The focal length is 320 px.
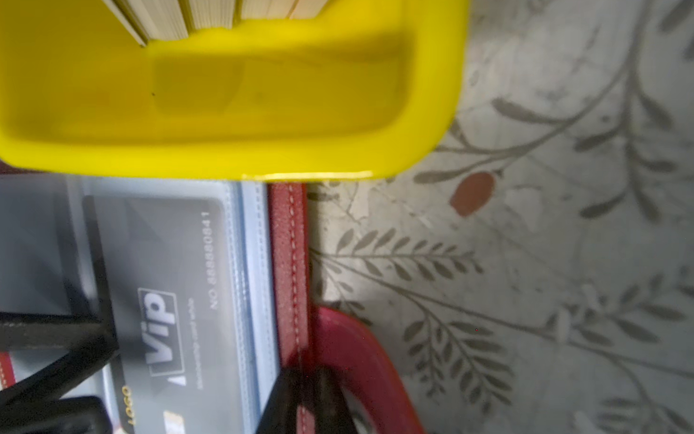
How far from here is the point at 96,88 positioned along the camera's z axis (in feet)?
0.25

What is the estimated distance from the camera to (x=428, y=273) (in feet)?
0.28

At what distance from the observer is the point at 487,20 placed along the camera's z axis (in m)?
0.07

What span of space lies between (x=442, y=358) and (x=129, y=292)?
0.10 m

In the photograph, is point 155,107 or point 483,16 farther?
point 155,107

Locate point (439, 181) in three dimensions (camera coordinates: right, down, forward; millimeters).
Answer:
(22, -8, 79)

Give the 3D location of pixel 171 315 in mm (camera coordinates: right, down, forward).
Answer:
(-55, 29, 94)

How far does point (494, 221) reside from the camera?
78 mm

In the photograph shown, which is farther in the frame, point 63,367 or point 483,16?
point 63,367

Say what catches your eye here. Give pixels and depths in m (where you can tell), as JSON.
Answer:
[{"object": "snap strap", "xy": [365, 358], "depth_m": 0.089}, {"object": "yellow tray", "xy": [213, 152]}, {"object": "black VIP card", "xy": [163, 270], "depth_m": 0.091}]

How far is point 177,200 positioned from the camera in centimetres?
8.5

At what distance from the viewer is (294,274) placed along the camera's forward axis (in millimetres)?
86

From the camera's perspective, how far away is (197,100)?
0.09m

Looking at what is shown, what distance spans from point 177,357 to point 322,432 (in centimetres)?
5.5

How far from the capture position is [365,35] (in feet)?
0.25

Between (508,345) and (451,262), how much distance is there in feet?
0.07

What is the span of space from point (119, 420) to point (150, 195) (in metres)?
0.09
